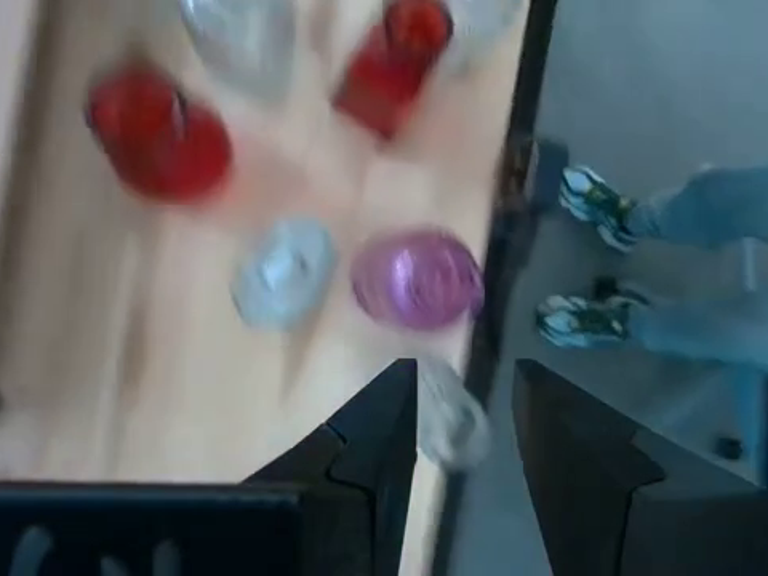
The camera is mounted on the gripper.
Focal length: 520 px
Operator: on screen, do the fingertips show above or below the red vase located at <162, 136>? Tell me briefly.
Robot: In the photo, the fingertips are below the red vase located at <162, 136>.
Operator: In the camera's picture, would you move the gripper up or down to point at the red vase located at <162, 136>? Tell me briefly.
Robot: Up in the wrist-cam view.
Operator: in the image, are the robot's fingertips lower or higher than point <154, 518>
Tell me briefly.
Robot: In the image, the robot's fingertips appear higher than point <154, 518>.
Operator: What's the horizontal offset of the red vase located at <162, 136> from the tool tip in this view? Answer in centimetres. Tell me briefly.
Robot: 13.2 cm left.
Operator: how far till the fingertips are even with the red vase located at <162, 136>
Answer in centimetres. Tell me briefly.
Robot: 15.2 cm or so.
